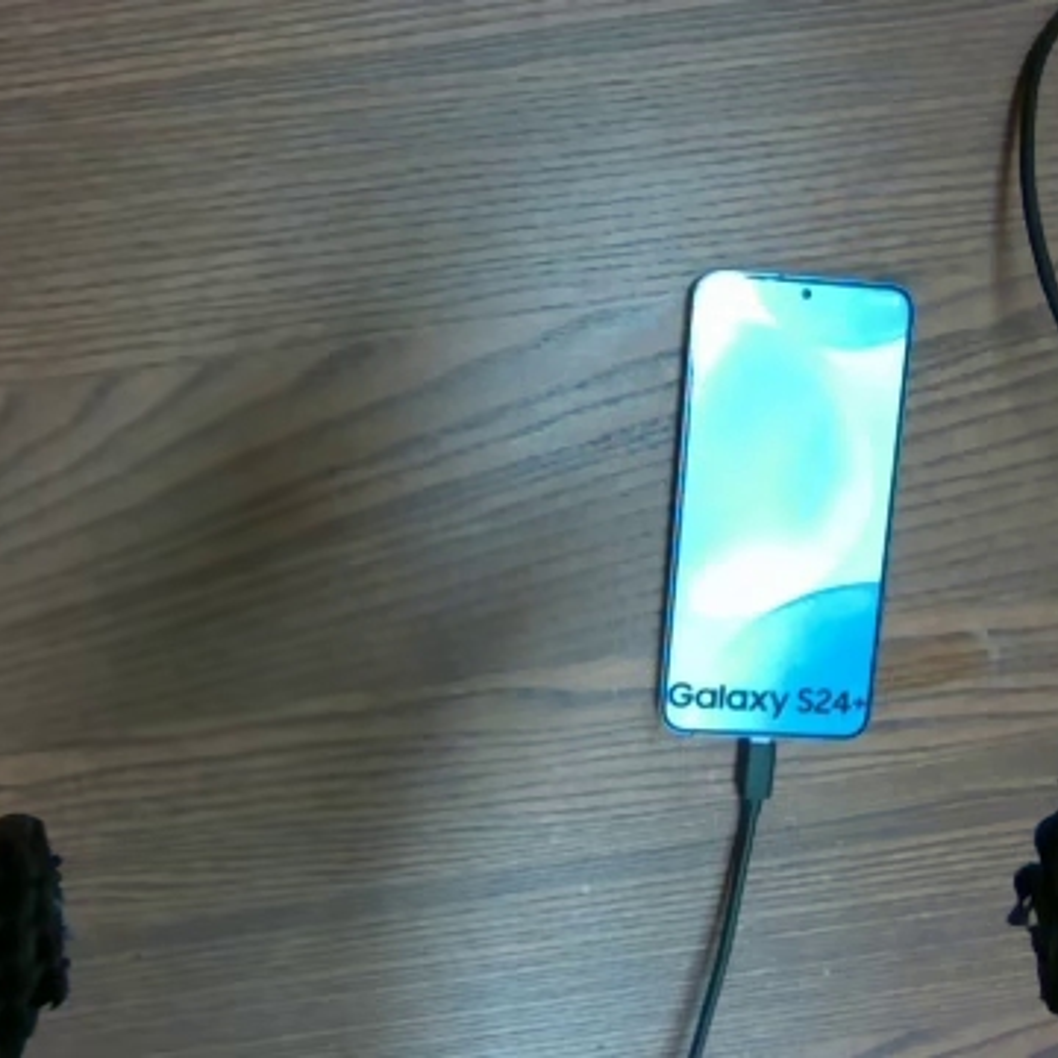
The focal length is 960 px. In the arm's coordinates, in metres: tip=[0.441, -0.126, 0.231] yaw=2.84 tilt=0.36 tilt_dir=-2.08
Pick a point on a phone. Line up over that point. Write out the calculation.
Phone: pixel (794, 336)
Going straight down, the gripper lands at: (461, 560)
Error right in the picture ≈ 0.110 m
Error up in the picture ≈ 0.077 m
Picture right, in the arm's axes = (cos(yaw), sin(yaw)) = (cos(2.84), sin(2.84)) = (-0.955, 0.297)
Picture up, in the arm's axes = (-sin(yaw), cos(yaw)) = (-0.297, -0.955)
Move = error right * picture right + error up * picture up = 0.110 * (-0.955, 0.297) + 0.077 * (-0.297, -0.955) = (-0.128, -0.041) m
Goal = tip + move = (0.441, -0.126) + (-0.128, -0.041) = (0.313, -0.167) m
Length of the move = sqrt((-0.128)^2 + (-0.041)^2) = 0.134 m
Lined up already (within 0.02 m)? 0.134 >= 0.02, so no
